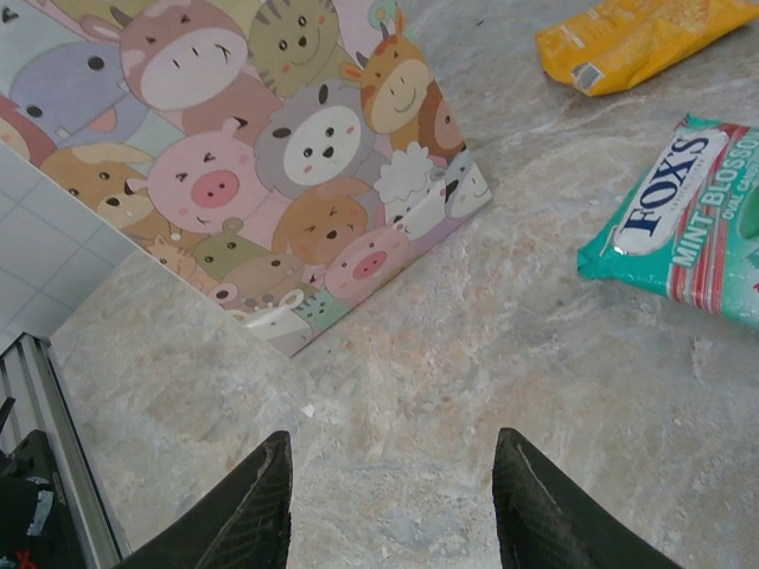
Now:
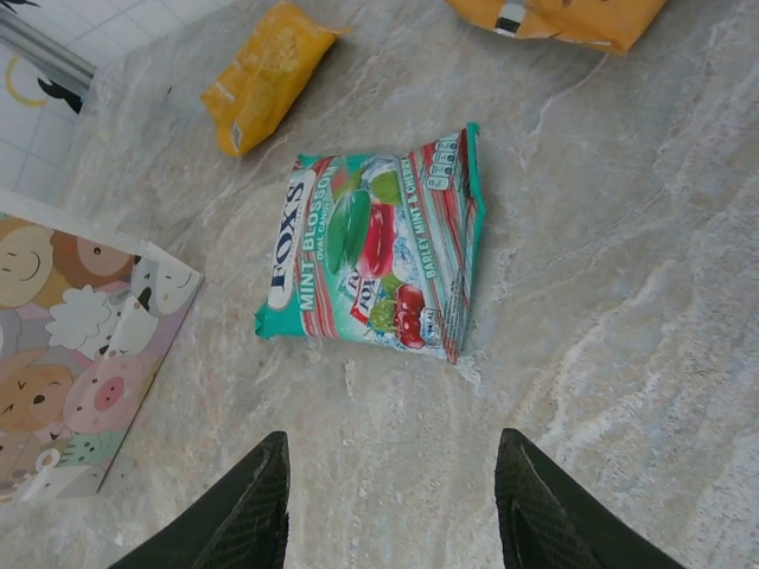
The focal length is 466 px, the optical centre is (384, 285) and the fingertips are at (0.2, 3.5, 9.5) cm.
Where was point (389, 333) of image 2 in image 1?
out of view
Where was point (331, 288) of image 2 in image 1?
[734, 253]
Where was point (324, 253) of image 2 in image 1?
[737, 213]
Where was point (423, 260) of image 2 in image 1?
out of view
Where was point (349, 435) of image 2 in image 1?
[686, 416]
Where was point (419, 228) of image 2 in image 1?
out of view
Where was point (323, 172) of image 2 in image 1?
[741, 135]
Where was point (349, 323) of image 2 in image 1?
[746, 296]
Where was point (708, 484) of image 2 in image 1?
out of view
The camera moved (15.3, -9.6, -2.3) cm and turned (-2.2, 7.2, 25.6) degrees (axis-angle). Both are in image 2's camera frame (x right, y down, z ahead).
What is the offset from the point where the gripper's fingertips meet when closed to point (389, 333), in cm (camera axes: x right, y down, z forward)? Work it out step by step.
Match in image 1: out of view, so can't triangulate
Depth by eye ≈ 25.4 cm
Right of the camera = (x - centre x) × depth / focal length = (389 - 384) × 25.4 / 466 = 0.3 cm
Down from the camera = (y - centre y) × depth / focal length = (333 - 285) × 25.4 / 466 = 2.6 cm
Offset = (right, down, depth) - fingertips = (0.3, 2.6, 25.4) - (0.2, 3.5, 9.5) = (0.1, -0.9, 15.9) cm
If I closed now, would that point be between the fingertips? no
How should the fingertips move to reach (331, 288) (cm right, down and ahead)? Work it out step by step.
Match in image 1: (734, 253)
Lens distortion: small
Corrected for the turn = (734, 253) rotated by (2.2, -7.2, -25.6) degrees = (607, 113)
Shift in x = 607 - 331 = 276 px
Pixels from centre = 607 - 384 = 223 px
Depth = (focal length × move right - pixels from centre × move ahead) / shift = (466 × 15.3 - 223 × (-2.3)) / 276 = (7129.8 - (-512.9)) / 276 = 7642.7 / 276 = 27.7 cm
Right of the camera = (x - centre x) × depth / focal length = (331 - 384) × 27.7 / 466 = -3.2 cm
Down from the camera = (y - centre y) × depth / focal length = (288 - 285) × 27.7 / 466 = 0.2 cm
Offset = (right, down, depth) - fingertips = (-3.2, 0.2, 27.7) - (0.2, 3.5, 9.5) = (-3.4, -3.3, 18.2) cm
If I closed now, would that point be between the fingertips? no
